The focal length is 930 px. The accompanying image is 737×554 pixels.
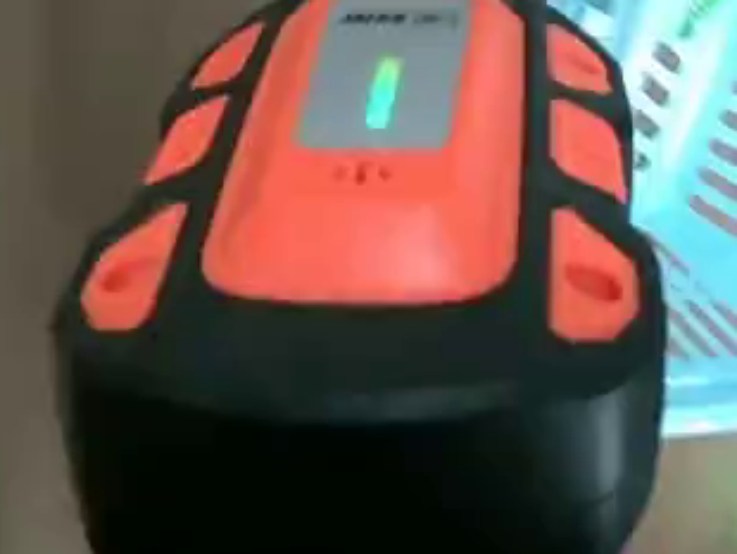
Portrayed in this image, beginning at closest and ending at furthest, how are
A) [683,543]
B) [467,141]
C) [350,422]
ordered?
[350,422] → [467,141] → [683,543]

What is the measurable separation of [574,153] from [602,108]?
0.012m

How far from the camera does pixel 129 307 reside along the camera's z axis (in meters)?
0.081

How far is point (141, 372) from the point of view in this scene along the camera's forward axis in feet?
0.245

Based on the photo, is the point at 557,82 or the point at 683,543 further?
the point at 683,543

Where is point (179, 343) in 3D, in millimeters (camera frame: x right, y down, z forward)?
(-15, 5, 76)

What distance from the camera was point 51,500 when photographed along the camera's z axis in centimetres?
54.5

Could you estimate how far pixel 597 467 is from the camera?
0.241 ft

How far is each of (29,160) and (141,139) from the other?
5.1 centimetres

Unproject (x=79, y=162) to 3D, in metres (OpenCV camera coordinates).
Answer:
(-0.138, -0.055, 0.452)

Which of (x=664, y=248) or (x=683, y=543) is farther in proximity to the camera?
(x=683, y=543)

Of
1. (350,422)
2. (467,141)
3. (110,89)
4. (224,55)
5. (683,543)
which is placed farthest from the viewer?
(683,543)

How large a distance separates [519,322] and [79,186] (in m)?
0.414

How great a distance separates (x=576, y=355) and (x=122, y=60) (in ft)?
1.306

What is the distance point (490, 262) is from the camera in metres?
0.080

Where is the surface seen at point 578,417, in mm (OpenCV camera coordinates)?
(16, 11, 71)

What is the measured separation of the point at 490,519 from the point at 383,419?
0.012 metres

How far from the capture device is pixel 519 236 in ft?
0.274

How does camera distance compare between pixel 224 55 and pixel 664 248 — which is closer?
pixel 224 55

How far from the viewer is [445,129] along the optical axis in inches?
3.62

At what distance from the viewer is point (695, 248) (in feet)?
1.789

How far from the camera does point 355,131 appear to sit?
0.093m
